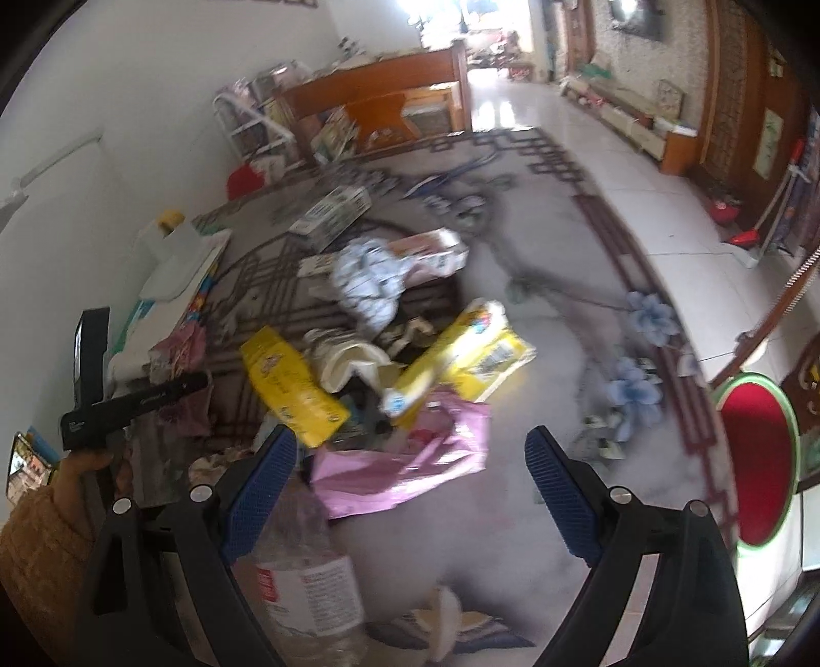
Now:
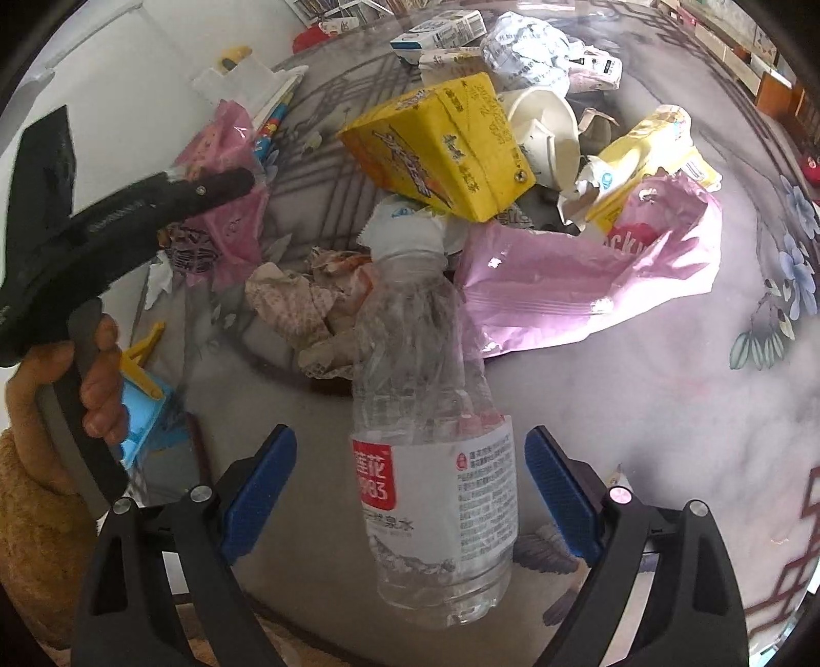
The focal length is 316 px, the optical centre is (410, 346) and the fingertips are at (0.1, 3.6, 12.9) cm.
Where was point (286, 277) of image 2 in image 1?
[211, 467]
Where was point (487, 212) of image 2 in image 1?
[316, 442]
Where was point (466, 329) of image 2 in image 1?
[313, 507]
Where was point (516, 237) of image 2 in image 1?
[334, 456]
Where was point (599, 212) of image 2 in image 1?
[405, 419]
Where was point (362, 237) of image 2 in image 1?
[255, 440]
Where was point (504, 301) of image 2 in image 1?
[332, 492]
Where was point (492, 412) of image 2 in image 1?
[329, 553]
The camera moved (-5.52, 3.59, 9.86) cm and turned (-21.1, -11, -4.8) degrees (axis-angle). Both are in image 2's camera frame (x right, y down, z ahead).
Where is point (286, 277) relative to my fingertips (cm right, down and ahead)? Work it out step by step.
In image 1: (211, 467)
Lens distortion: too large to triangulate
Depth ≈ 14.5 cm
Right of the camera ≈ -6.1 cm
Down from the camera ≈ -3.4 cm
Offset = (right, down, depth) - fingertips = (-6.1, -3.4, 14.5) - (0.1, 3.6, 12.9) = (-6.2, -7.0, 1.6) cm
Between the fingers? no
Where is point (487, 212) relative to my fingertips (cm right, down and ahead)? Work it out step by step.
In image 1: (316, 442)
Lens distortion: too large to triangulate
Depth ≈ 11.5 cm
Right of the camera ≈ 3.0 cm
Down from the camera ≈ -5.3 cm
Offset = (right, down, depth) - fingertips = (3.0, -5.3, 11.5) - (0.1, 3.6, 12.9) = (2.9, -8.9, -1.4) cm
Between the fingers? no
